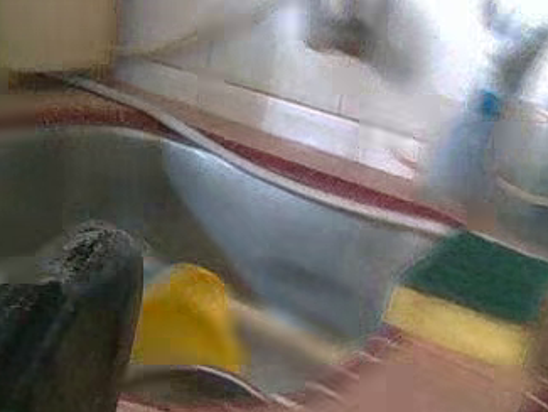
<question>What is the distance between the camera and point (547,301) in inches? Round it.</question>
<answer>about 13 inches</answer>
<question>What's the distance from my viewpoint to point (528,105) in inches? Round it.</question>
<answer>about 21 inches</answer>
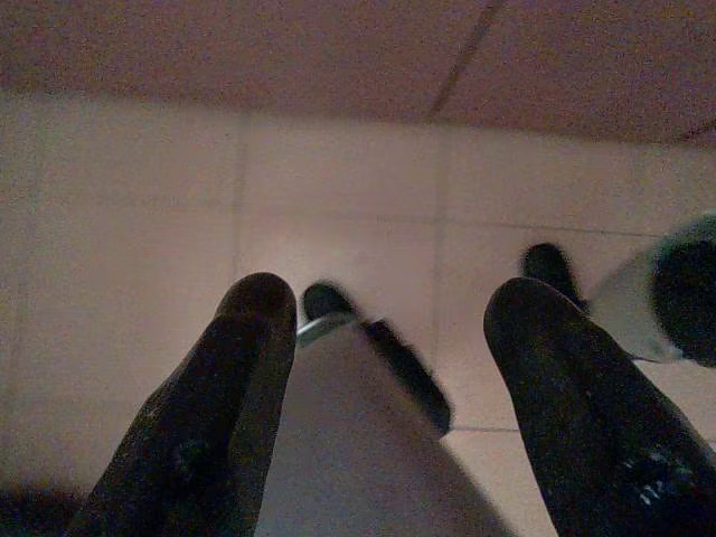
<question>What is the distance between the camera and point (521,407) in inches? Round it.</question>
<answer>about 3 inches</answer>
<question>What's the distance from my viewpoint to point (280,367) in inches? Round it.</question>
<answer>about 3 inches</answer>
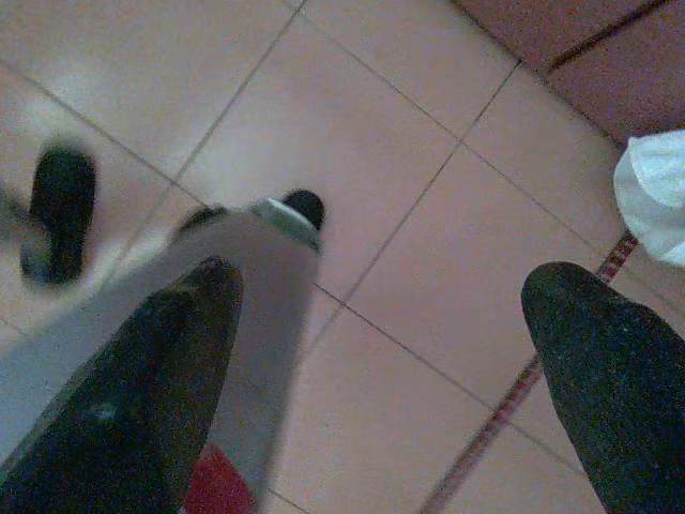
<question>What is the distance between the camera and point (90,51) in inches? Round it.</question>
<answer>about 22 inches</answer>
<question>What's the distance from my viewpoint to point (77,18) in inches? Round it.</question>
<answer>about 22 inches</answer>
